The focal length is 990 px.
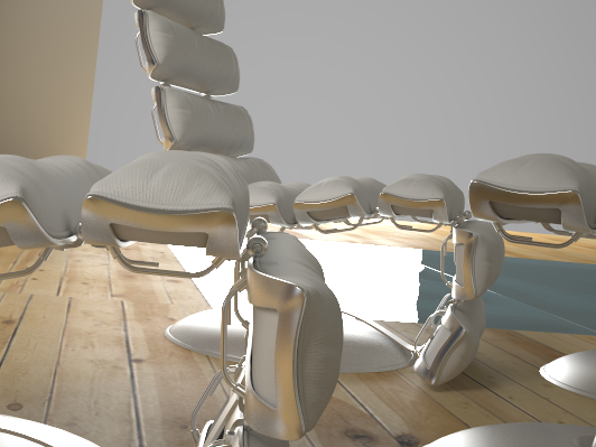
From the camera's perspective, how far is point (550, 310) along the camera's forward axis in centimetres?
323

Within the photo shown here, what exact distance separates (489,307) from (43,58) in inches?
198

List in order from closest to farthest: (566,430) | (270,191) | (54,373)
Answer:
1. (566,430)
2. (54,373)
3. (270,191)

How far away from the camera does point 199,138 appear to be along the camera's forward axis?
2048 millimetres

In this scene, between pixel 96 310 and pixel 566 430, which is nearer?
pixel 566 430

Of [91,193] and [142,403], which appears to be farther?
[142,403]

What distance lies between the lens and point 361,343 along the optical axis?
2.05 metres

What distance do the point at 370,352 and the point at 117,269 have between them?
1.32 m

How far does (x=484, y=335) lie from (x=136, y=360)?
1.06m

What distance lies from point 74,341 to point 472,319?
2.58 feet

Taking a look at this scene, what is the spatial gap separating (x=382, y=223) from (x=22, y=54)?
115 inches

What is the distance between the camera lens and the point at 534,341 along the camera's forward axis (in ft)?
8.48

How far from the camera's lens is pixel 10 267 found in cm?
294

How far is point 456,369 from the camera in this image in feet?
6.11

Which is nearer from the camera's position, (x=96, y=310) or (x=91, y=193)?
(x=91, y=193)

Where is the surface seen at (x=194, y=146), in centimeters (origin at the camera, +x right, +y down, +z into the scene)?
(-22, -16, 207)

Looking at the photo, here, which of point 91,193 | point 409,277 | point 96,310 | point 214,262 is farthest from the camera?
point 409,277

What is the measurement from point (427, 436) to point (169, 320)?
915 millimetres

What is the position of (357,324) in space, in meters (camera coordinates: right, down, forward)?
(0.13, 0.22, 2.20)

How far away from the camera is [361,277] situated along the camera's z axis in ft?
11.9

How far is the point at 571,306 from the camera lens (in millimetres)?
3408

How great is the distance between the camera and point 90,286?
2726 millimetres

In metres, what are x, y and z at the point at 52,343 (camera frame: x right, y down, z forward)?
(-0.47, 0.23, 1.94)
